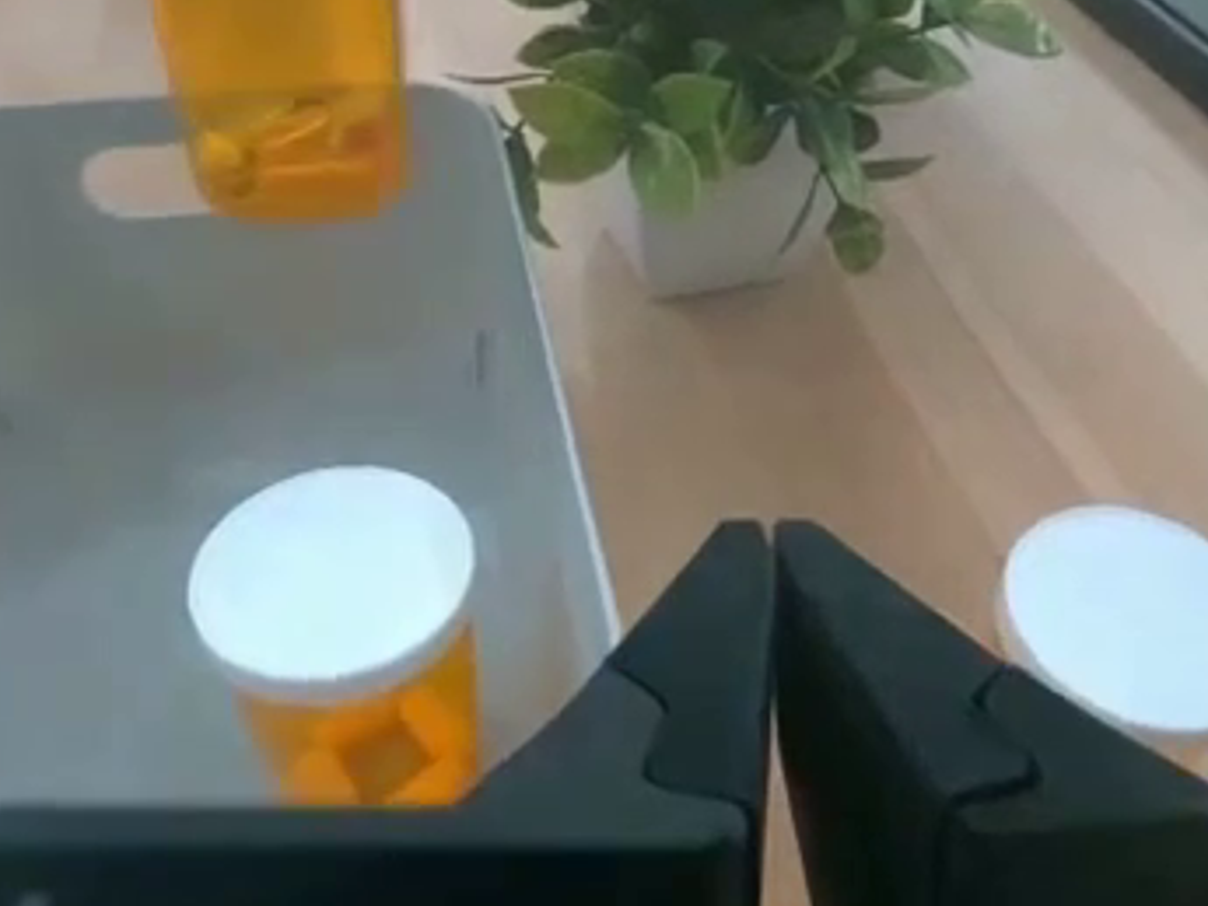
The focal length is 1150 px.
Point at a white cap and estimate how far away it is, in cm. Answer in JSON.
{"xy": [334, 561], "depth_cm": 19.1}
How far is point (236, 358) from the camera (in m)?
0.323
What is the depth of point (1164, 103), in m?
0.484
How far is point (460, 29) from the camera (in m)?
0.498
